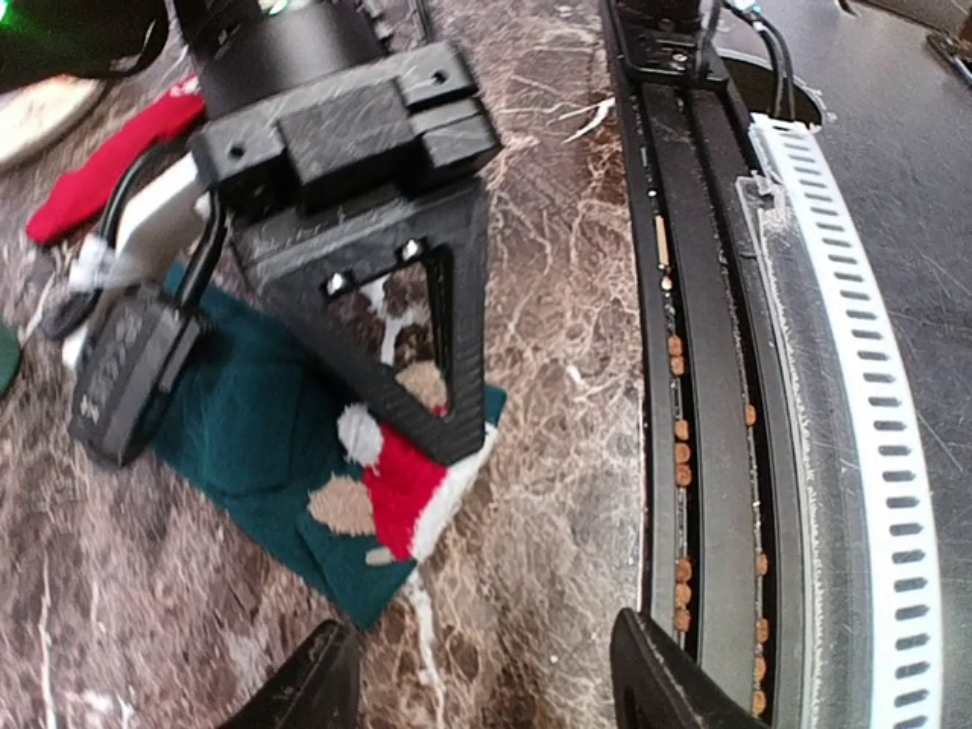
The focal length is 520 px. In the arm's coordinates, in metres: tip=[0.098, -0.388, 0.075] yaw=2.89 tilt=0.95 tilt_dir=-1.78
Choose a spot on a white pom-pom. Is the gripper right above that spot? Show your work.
White pom-pom: pixel (359, 432)
Going straight down, the gripper lands at: (493, 640)
Offset right in the picture ≈ -0.038 m
Offset up in the picture ≈ 0.059 m
Picture right, in the arm's axes = (cos(yaw), sin(yaw)) = (cos(2.89), sin(2.89)) = (-0.969, 0.249)
Picture up, in the arm's axes = (-sin(yaw), cos(yaw)) = (-0.249, -0.969)
Move = offset right × picture right + offset up × picture up = -0.038 × (-0.969, 0.249) + 0.059 × (-0.249, -0.969) = (0.022, -0.067) m
New position = tip + move = (0.098, -0.388) + (0.022, -0.067) = (0.120, -0.455) m
Distance to move = √(0.022² + (-0.067)²) = 0.071 m
Lined up (within 0.02 m)? 0.071 ≥ 0.02, so no
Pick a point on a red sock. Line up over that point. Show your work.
Red sock: pixel (82, 193)
Going straight down, the gripper lands at: (493, 640)
Offset right in the picture ≈ -0.272 m
Offset up in the picture ≈ 0.242 m
Picture right, in the arm's axes = (cos(yaw), sin(yaw)) = (cos(2.89), sin(2.89)) = (-0.969, 0.249)
Picture up, in the arm's axes = (-sin(yaw), cos(yaw)) = (-0.249, -0.969)
Move = offset right × picture right + offset up × picture up = -0.272 × (-0.969, 0.249) + 0.242 × (-0.249, -0.969) = (0.203, -0.302) m
New position = tip + move = (0.098, -0.388) + (0.203, -0.302) = (0.301, -0.690) m
Distance to move = √(0.203² + (-0.302)²) = 0.364 m
Lined up before moving (within 0.02 m)? 0.364 ≥ 0.02, so no
